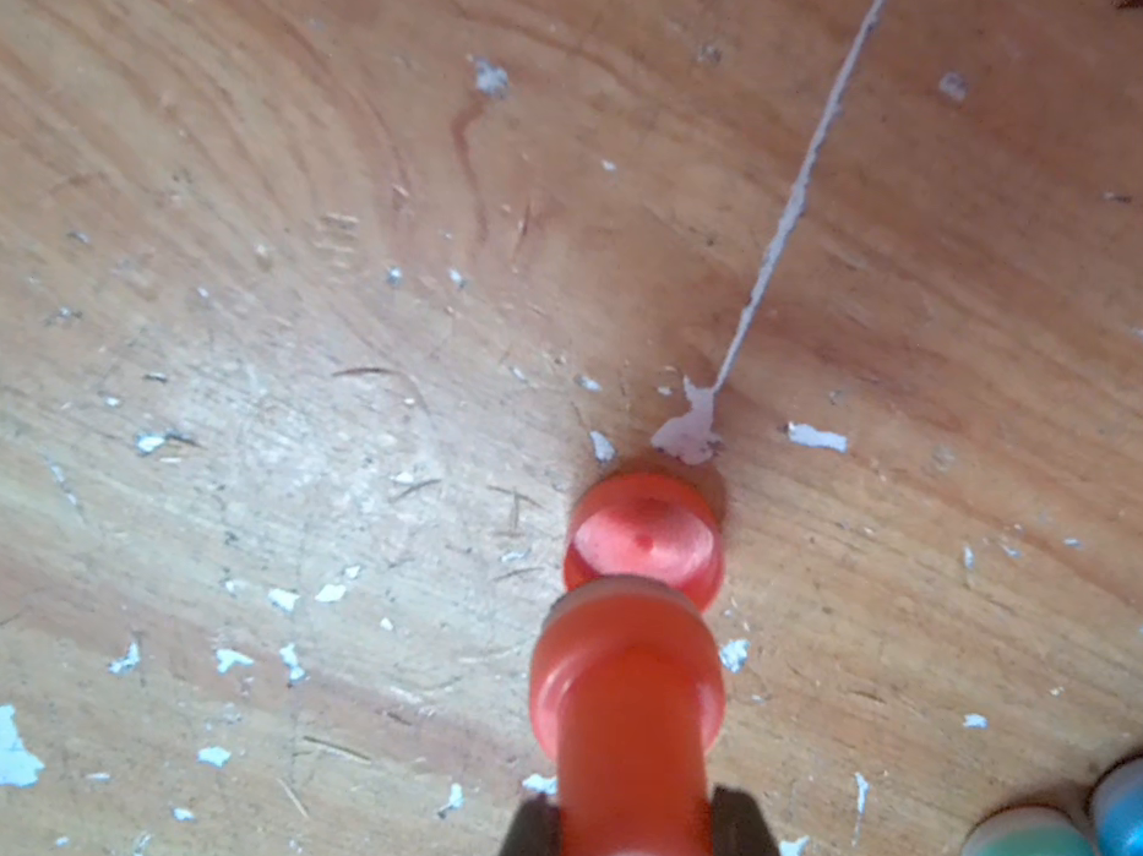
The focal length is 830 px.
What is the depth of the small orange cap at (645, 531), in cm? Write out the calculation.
Real span ~ 2.4 cm
Edge pixels: (570, 520), (724, 543)
Span in pixels = sqrt((724 - 570)**2 + (543 - 520)**2) = 156 px
Depth = focal length * real span / span in pixels = 830 * 2.4 / 156 = 12.8 cm
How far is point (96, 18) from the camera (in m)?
0.106
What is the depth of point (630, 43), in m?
0.109
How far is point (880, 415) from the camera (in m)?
0.132
